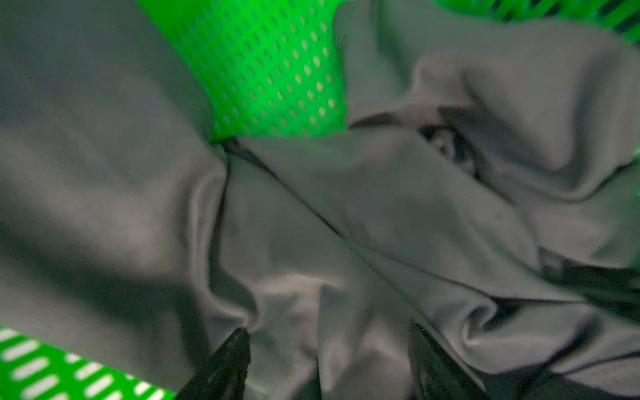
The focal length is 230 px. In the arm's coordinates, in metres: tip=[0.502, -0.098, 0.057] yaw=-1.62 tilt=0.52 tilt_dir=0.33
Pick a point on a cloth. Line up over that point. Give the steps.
Cloth: at (456, 217)
Going straight down, the gripper lands at: (328, 322)
Error right in the image ≈ 0.052 m
Error up in the image ≈ 0.047 m
Image right, in the arm's axes = (cos(yaw), sin(yaw)) = (cos(-1.62), sin(-1.62)) = (-0.049, -0.999)
Image up, in the arm's axes = (-sin(yaw), cos(yaw)) = (0.999, -0.049)
Move = error right · image right + error up · image up = 0.052 · (-0.049, -0.999) + 0.047 · (0.999, -0.049) = (0.044, -0.054) m
New position = tip + move = (0.502, -0.098) + (0.044, -0.054) = (0.546, -0.152) m
Distance to move = √(0.044² + (-0.054)²) = 0.070 m
Lined up before moving (within 0.02 m)? 0.070 ≥ 0.02, so no
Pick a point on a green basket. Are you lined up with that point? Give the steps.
Green basket: at (256, 49)
Going straight down, the gripper lands at: (328, 322)
Error right in the image ≈ -0.046 m
Error up in the image ≈ 0.138 m
Image right, in the arm's axes = (cos(yaw), sin(yaw)) = (cos(-1.62), sin(-1.62)) = (-0.049, -0.999)
Image up, in the arm's axes = (-sin(yaw), cos(yaw)) = (0.999, -0.049)
Move = error right · image right + error up · image up = -0.046 · (-0.049, -0.999) + 0.138 · (0.999, -0.049) = (0.140, 0.039) m
New position = tip + move = (0.502, -0.098) + (0.140, 0.039) = (0.642, -0.059) m
Distance to move = √(0.140² + 0.039²) = 0.145 m
Lined up (within 0.02 m)? 0.145 ≥ 0.02, so no
